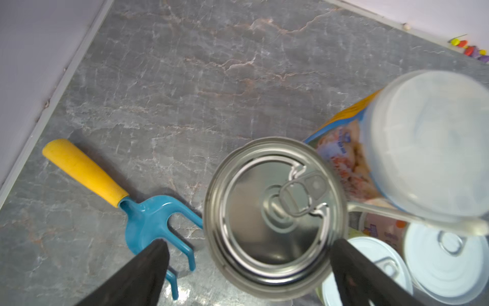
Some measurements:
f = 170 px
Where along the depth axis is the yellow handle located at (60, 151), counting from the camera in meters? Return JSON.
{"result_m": 0.190}

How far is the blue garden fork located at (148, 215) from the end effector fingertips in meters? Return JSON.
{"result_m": 0.150}

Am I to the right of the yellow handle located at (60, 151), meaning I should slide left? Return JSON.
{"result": true}

